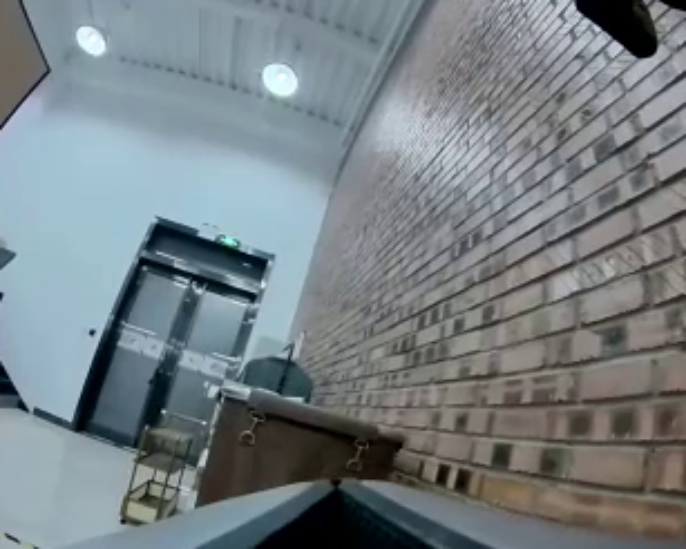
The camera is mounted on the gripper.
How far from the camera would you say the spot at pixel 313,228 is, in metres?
Measured from the camera, the spot at pixel 313,228 is 5.42 m away.

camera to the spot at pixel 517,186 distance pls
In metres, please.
The camera sees the spot at pixel 517,186 at a depth of 0.79 m.

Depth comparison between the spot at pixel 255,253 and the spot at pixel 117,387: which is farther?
As for the spot at pixel 255,253 and the spot at pixel 117,387, the farther away is the spot at pixel 255,253.

